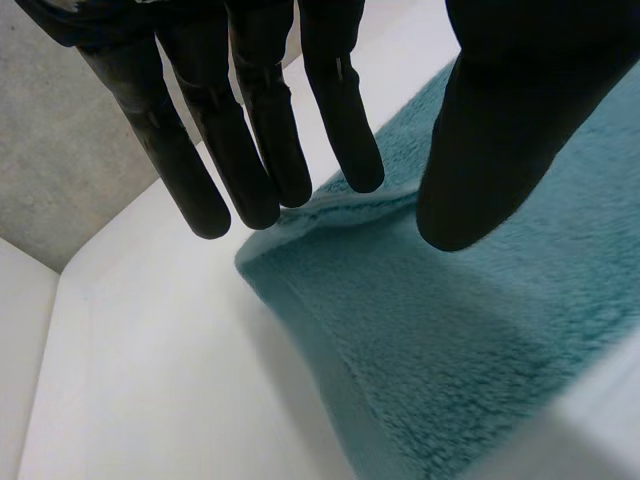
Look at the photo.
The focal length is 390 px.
**Question:** Nearer to camera: the spot at pixel (417, 21), or the spot at pixel (151, 415)? Answer in a sentence.
**Answer:** The spot at pixel (151, 415) is closer to the camera.

**Question:** Compare the depth of the spot at pixel (116, 465) and the spot at pixel (178, 336). Which is farther? Answer in a sentence.
**Answer:** The spot at pixel (178, 336) is farther.

**Question:** Please report the distance between the lens and the spot at pixel (208, 436). Tell me briefly.
**Answer:** Roughly 232 mm.

**Question:** The spot at pixel (117, 448) or the spot at pixel (122, 203): which one is farther away from the camera? Answer in a sentence.
**Answer:** It's the spot at pixel (122, 203).

**Question:** How long would a straight line from the spot at pixel (208, 436) to the spot at pixel (417, 21) be? Tell me briefly.
**Answer:** Close to 473 mm.

